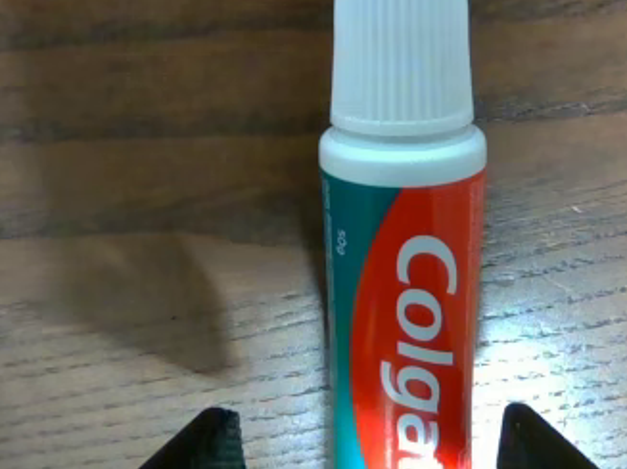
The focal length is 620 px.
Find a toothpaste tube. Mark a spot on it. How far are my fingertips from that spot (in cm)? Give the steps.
Where the fingertips would meet: pixel (348, 436), depth: about 9.5 cm
Toothpaste tube: pixel (401, 146), depth: about 7.5 cm
Forward = object depth - fingertip depth = 7.5 - 9.5 = -2.0 cm
Right of the fingertips: about 0.7 cm
Down from the fingertips: about -4.2 cm
Total distance = sqrt(forward^2 + right^2 + down^2) = sqrt((-2.0)^2 + 0.7^2 + (-4.2)^2) = 4.7 cm
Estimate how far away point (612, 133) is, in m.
0.095
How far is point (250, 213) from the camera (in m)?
0.097
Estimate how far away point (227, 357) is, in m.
0.105
